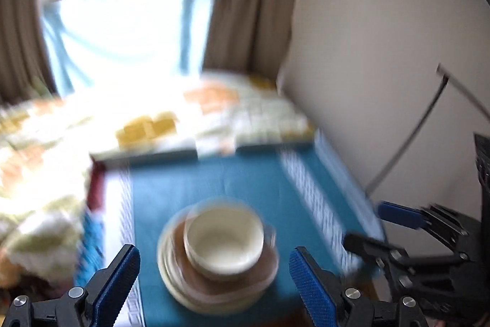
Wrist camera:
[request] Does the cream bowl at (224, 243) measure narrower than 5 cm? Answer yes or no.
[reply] no
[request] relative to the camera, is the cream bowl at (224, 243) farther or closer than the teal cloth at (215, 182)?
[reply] closer
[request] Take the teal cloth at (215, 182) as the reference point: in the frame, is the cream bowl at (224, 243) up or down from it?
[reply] down
